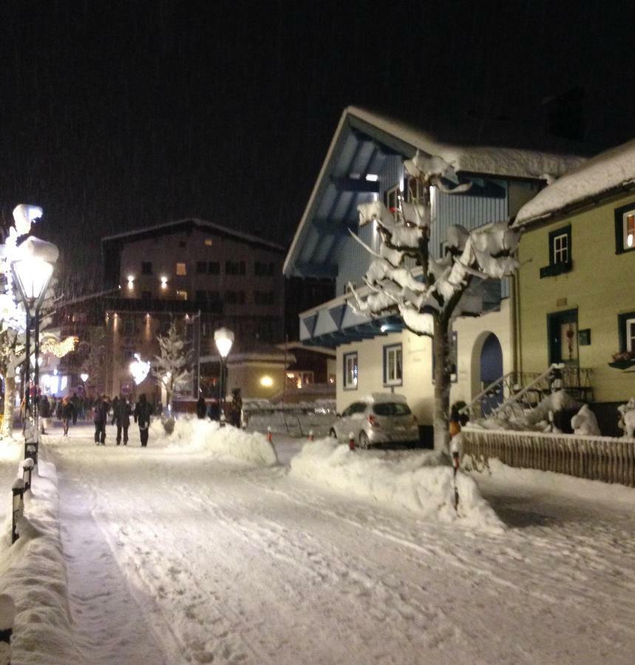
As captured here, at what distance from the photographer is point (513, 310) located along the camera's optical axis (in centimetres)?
2202

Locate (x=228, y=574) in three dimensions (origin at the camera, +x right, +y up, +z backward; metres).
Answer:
(-0.88, -2.37, -7.60)

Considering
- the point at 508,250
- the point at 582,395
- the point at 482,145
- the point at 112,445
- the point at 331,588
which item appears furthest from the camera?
the point at 112,445

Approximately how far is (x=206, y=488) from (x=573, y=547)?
7522 millimetres

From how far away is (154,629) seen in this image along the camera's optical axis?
5871 millimetres

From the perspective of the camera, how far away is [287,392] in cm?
4934

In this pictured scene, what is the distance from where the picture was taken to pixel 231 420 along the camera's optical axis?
30.0 metres

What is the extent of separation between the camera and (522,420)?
60.7 ft

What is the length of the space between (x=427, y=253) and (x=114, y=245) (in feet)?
210

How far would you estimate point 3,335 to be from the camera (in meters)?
28.7

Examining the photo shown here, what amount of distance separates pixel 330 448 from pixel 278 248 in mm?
58745

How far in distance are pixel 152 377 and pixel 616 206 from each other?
57064 millimetres

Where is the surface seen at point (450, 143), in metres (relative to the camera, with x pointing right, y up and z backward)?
(3.89, 5.51, -22.64)

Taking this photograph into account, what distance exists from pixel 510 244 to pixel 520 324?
6.52m

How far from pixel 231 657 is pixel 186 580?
2.30 meters

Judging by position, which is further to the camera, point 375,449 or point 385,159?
point 385,159

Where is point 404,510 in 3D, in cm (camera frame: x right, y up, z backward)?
(131, -267, -1166)

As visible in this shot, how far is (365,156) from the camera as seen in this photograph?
2862 cm

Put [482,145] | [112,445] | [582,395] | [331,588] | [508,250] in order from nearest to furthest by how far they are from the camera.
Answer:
[331,588]
[508,250]
[582,395]
[482,145]
[112,445]

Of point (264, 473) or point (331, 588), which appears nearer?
point (331, 588)

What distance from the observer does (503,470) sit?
15.9 m

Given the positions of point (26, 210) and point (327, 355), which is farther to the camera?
point (327, 355)

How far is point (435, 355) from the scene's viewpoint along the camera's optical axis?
55.9 feet
